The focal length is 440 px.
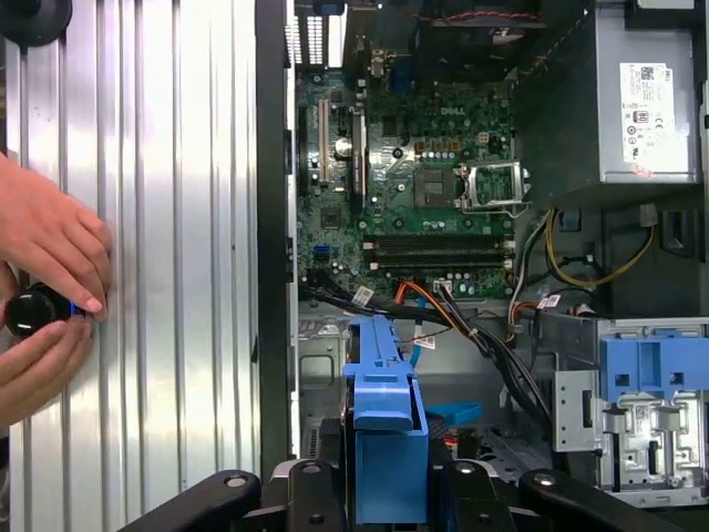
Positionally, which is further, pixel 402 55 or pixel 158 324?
pixel 158 324

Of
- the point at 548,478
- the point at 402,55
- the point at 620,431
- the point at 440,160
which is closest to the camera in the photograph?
the point at 548,478

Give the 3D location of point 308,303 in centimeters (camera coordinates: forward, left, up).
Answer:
(46.4, 4.6, -3.4)

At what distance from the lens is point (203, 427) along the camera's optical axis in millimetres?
469

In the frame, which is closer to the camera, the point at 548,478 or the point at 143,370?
the point at 548,478

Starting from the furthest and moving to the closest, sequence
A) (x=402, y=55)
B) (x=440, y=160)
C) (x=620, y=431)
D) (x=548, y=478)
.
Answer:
(x=440, y=160), (x=402, y=55), (x=620, y=431), (x=548, y=478)

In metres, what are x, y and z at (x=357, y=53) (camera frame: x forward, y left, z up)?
(0.427, -0.005, 0.212)

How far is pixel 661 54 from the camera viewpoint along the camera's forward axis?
0.342 meters

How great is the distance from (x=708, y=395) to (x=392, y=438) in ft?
1.112

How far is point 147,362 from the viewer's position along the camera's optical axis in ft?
1.533

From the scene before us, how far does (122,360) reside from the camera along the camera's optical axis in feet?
1.536

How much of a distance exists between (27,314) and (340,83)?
1.253 ft

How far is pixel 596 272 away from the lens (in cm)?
48.2

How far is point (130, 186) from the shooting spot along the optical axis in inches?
18.48

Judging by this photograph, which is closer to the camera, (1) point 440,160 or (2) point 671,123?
(2) point 671,123

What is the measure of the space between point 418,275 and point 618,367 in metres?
0.200

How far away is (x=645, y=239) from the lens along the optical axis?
0.412m

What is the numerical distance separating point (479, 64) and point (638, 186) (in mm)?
180

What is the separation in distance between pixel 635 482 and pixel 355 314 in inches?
10.07

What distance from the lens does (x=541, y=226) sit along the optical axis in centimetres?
46.5

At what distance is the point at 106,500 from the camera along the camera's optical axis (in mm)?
463

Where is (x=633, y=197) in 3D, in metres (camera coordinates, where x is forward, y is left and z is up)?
(0.394, -0.255, 0.066)

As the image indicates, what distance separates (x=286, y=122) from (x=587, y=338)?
0.925ft
